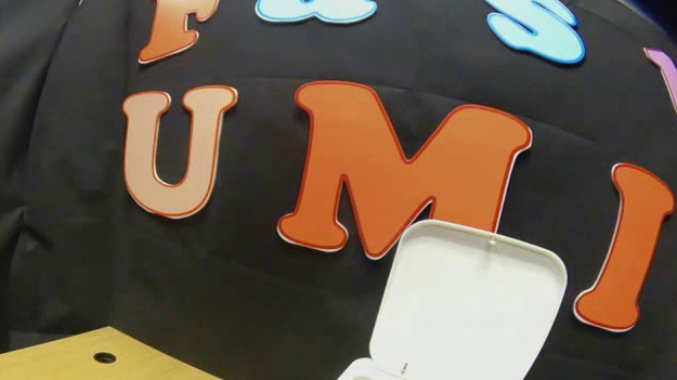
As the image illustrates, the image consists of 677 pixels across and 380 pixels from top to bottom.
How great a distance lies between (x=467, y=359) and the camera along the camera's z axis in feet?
0.923

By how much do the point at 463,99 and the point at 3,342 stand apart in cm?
115.3

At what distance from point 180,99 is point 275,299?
429mm

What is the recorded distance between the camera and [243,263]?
518 mm

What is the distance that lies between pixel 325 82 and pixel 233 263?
0.348m

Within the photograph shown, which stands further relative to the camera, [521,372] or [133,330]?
[133,330]

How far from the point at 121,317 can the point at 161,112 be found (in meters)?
0.509

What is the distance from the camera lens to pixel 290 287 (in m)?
0.499

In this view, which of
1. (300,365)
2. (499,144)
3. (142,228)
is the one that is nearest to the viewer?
(499,144)

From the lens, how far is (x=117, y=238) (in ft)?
1.964

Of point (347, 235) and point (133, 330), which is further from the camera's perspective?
point (133, 330)

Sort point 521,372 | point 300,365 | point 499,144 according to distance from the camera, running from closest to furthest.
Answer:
1. point 521,372
2. point 499,144
3. point 300,365

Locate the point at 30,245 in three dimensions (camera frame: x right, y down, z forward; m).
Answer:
(-0.681, 0.096, 0.550)

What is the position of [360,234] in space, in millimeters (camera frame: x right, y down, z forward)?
(29, 66, 465)

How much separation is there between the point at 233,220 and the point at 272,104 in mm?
214

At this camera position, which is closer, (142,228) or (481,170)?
(481,170)

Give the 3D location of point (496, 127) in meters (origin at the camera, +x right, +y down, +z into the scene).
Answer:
(0.215, -0.107, 0.429)

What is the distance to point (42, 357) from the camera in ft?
1.352

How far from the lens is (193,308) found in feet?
1.800

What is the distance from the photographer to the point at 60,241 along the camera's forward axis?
0.570 metres

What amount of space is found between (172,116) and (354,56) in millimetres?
331

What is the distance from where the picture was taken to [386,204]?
1.495 ft

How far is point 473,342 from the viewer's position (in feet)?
0.928
